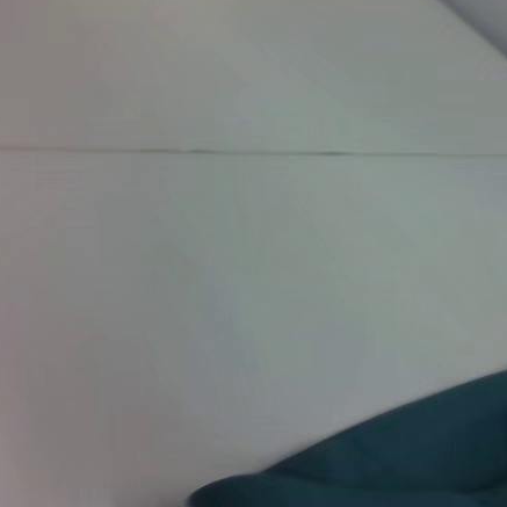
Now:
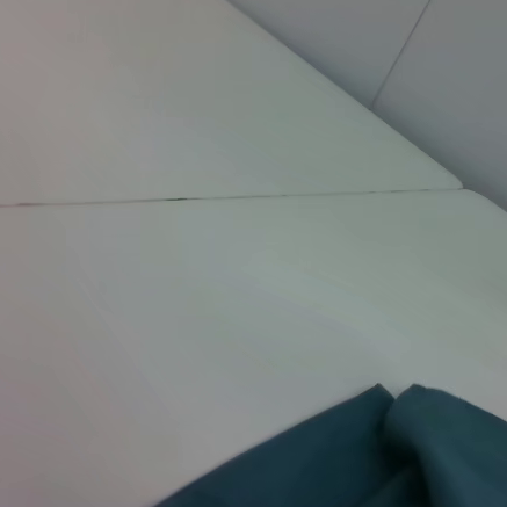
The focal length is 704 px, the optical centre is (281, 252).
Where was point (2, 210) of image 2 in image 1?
[180, 156]
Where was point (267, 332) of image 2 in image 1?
[422, 295]
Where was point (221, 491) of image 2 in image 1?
[386, 448]
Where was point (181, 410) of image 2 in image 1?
[346, 365]
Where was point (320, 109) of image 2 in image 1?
[468, 64]
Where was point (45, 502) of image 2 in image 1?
[233, 439]
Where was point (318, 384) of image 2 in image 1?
[472, 353]
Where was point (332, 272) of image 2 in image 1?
[483, 238]
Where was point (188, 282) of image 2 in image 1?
[346, 239]
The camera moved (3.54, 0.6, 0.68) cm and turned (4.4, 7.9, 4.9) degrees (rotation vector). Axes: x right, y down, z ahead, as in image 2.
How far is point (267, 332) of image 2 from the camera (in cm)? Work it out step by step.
In image 1: (422, 295)
Lens distortion: small
With the camera's turn undone = (422, 295) rotated by (-4.4, -7.9, -4.9) degrees = (329, 340)
Shift in x = 329 - 267 = 62 px
Pixels from centre = 329 - 281 = 48 px
Depth = (focal length × move right - pixels from centre × move ahead) / shift = (704 × 3.54 - 48 × 0.68) / 62 = (2492.16 - 32.64) / 62 = 2459.52 / 62 = 39.7 cm
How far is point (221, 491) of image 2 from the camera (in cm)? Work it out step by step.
In image 1: (386, 448)
Lens distortion: small
With the camera's turn undone = (386, 448) rotated by (-4.4, -7.9, -4.9) degrees = (308, 499)
Shift in x = 308 - 221 = 87 px
Pixels from centre = 308 - 281 = 27 px
Depth = (focal length × move right - pixels from centre × move ahead) / shift = (704 × 3.54 - 27 × 0.68) / 87 = (2492.16 - 18.36) / 87 = 2473.8 / 87 = 28.4 cm
